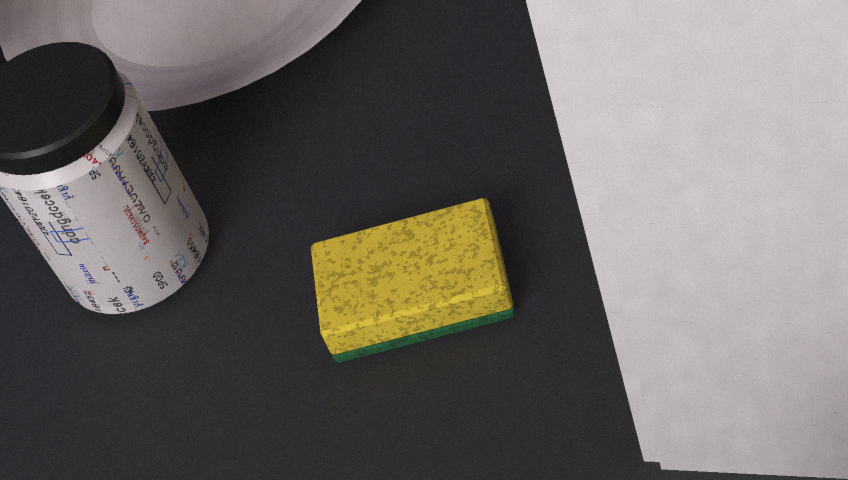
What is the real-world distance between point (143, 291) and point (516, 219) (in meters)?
0.186

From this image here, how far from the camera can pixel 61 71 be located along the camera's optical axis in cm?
70.7

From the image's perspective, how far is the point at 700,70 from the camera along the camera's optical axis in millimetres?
451

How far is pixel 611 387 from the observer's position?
0.674 metres

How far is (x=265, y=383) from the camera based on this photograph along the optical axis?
722mm

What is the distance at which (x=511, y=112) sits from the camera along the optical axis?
2.601 ft

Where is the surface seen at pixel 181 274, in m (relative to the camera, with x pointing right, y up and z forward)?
(-0.120, -0.017, 0.761)

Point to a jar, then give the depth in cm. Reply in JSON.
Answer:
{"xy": [95, 180], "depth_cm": 69.5}

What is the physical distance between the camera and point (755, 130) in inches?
18.40

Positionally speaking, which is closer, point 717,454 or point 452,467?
point 717,454

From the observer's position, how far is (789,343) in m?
0.553

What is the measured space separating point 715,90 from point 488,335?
272mm

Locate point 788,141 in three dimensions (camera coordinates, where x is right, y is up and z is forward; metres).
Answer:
(0.111, 0.030, 0.468)

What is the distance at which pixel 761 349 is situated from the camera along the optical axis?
1.836ft

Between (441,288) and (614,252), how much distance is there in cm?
18.1

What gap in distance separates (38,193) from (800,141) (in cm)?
36.6

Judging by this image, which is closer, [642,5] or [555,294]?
[642,5]

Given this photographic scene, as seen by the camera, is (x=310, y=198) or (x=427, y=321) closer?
(x=427, y=321)
